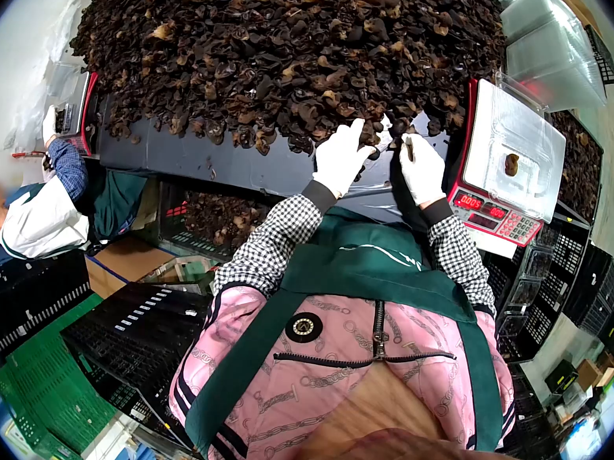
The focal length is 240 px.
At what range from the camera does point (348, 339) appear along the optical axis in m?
0.189

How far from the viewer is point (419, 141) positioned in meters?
0.374

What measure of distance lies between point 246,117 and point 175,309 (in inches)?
28.79

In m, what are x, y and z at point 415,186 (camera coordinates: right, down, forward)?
(0.193, -0.076, 0.393)

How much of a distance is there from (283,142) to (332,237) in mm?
233

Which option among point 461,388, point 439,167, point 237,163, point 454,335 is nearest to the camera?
point 461,388

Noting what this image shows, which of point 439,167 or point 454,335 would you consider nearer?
point 454,335

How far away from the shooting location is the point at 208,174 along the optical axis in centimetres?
54.8

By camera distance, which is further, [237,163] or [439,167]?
[237,163]

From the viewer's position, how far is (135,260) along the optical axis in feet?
5.198

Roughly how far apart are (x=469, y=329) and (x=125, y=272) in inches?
83.88

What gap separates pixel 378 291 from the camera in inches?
9.28

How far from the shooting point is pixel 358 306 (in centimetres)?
22.2

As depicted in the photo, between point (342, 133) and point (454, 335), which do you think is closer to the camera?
point (454, 335)

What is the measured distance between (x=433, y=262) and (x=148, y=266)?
1.998 metres

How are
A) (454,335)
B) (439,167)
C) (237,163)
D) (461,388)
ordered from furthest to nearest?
(237,163), (439,167), (454,335), (461,388)

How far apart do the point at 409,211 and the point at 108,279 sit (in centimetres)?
159.2

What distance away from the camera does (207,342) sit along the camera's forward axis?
194 mm

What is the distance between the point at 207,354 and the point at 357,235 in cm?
32.0

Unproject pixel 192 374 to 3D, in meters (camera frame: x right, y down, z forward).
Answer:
(-0.100, 0.127, 0.166)

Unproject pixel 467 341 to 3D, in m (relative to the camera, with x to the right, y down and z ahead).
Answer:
(0.167, 0.116, 0.189)

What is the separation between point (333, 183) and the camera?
1.395 ft

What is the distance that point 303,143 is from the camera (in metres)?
0.473
